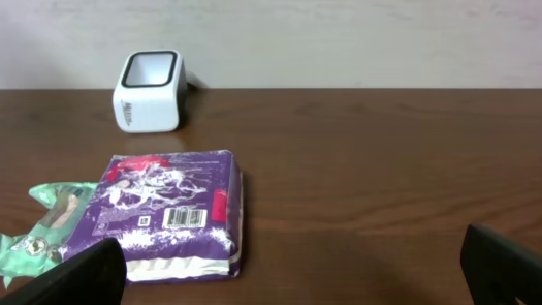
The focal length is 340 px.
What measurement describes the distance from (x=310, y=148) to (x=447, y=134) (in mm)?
194

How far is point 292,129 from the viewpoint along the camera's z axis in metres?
0.479

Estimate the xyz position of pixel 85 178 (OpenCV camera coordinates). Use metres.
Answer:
(-0.219, 0.030, 0.405)

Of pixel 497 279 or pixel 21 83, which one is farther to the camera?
pixel 21 83

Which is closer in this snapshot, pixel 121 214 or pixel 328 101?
pixel 121 214

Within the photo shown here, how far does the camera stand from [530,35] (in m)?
0.521

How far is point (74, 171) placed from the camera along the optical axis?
1.372 feet

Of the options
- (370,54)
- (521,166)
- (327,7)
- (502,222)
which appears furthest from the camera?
(370,54)

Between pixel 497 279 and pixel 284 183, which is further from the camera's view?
pixel 284 183

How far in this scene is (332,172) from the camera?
392 millimetres

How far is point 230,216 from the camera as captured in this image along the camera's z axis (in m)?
0.272

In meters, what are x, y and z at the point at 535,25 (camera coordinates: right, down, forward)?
(0.428, -0.205, 0.512)

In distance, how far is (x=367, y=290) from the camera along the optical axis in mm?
263

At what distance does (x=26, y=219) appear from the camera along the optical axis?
13.80 inches

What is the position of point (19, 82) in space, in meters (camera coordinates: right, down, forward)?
(-0.478, -0.134, 0.647)

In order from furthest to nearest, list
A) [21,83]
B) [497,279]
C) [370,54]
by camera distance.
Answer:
[21,83] → [370,54] → [497,279]

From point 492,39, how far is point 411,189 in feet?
1.170

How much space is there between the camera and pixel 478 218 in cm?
31.9

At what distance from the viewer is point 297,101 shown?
21.84 inches

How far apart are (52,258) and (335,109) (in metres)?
0.406

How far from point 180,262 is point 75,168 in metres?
0.248

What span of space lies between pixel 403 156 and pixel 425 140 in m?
0.058

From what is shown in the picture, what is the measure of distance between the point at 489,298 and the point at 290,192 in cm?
28.5
